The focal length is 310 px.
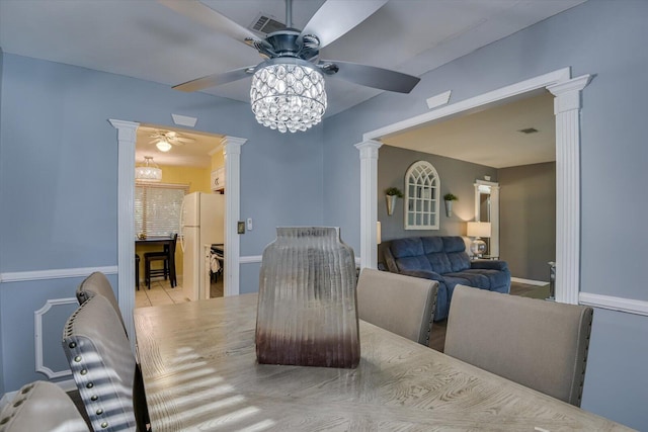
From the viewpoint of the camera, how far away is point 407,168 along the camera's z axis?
502 centimetres

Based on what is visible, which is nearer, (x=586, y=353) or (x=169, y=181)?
(x=586, y=353)

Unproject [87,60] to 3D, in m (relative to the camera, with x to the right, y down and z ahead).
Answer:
(-1.73, -1.14, 2.24)

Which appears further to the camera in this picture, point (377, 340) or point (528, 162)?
point (528, 162)

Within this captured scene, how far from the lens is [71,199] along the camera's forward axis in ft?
7.55

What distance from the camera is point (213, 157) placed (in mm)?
5199

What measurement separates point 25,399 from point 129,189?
2.38 metres

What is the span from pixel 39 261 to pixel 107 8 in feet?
5.83

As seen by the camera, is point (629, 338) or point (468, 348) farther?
point (629, 338)

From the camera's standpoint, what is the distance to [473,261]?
5281 millimetres

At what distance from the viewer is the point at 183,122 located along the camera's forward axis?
2752 millimetres

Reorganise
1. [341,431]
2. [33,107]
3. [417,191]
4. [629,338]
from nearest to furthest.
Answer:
[341,431], [629,338], [33,107], [417,191]

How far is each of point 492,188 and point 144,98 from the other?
22.0 ft

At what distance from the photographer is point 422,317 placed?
134cm

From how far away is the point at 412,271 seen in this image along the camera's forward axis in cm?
388

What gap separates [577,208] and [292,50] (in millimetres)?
1658

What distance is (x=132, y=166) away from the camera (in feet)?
8.27

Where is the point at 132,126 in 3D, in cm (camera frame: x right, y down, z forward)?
(-158, -73, 253)

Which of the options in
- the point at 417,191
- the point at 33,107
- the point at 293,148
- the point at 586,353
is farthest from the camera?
the point at 417,191

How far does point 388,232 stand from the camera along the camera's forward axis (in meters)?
4.68

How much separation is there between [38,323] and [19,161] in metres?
1.15

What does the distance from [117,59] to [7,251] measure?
155 centimetres

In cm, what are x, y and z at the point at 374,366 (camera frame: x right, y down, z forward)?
(16, 49, 100)
